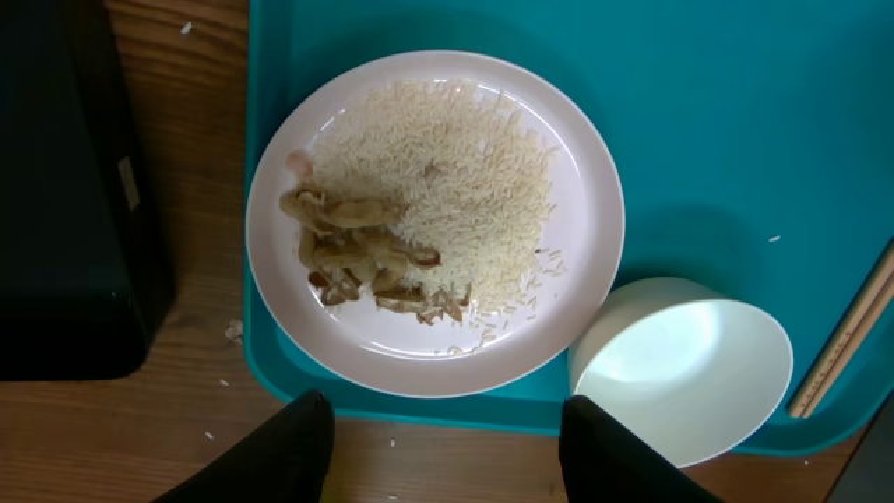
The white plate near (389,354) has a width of 18 cm.
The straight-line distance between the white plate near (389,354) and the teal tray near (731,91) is 23 cm.
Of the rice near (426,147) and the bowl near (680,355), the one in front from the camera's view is the rice.
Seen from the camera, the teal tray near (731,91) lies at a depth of 22 cm.
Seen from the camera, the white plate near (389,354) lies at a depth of 27 cm.
